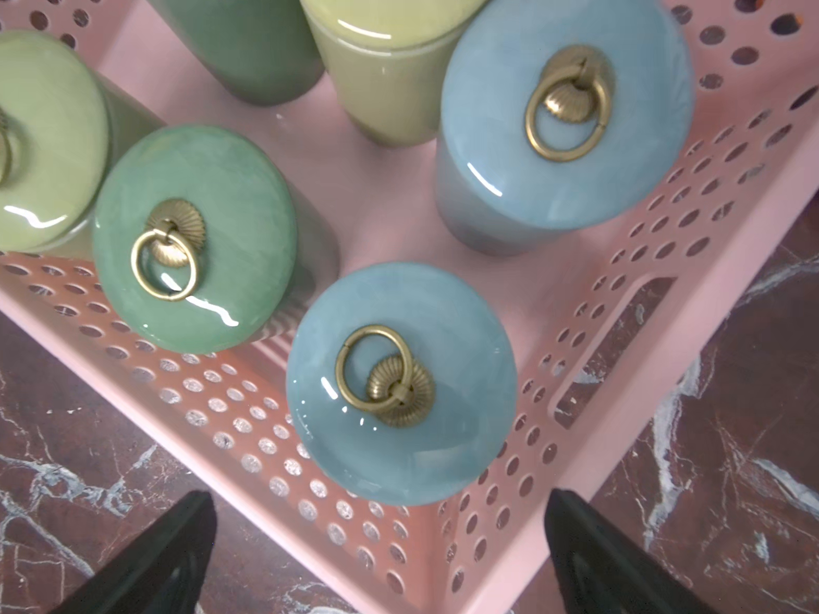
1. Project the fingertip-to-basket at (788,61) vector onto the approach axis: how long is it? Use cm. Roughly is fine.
9 centimeters
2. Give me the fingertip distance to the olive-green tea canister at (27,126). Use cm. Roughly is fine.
17 centimeters
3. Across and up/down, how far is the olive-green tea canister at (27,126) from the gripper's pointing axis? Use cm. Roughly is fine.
12 centimeters left and 9 centimeters up
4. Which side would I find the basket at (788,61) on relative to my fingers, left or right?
right
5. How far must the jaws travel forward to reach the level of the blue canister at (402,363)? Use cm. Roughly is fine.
3 centimeters
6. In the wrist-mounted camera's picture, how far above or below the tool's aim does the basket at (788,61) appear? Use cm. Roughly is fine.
11 centimeters up
